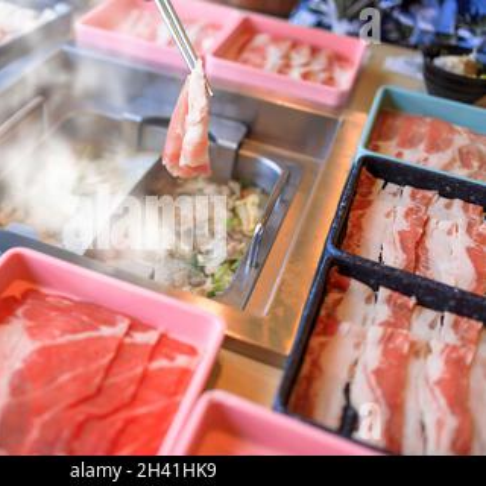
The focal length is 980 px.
The pink plastic tray at <52, 283> is less than 300 millimeters from camera, true? -> no
I want to know how far the divided hot pot section at <107, 152> is from the camera. In mm, please. Number only. -> 893
What is the depth value of the tray of sliced meat at <50, 368>, in mm? Number only. -> 547
So how far is the tray of sliced meat at <50, 368> from the raw pork slice at <383, 372>, in mm? Number only. -> 187
If you stretched a string from the pink plastic tray at <52, 283> straight to the divided hot pot section at <107, 152>, how long would it be, in mm? Number only. -> 319
Which sits further from the lens, the red meat slice at <25, 372> or the sliced meat held by chopstick? -> sliced meat held by chopstick
Camera distance of the raw pork slice at <383, 372>, in mm? Number only. -> 550
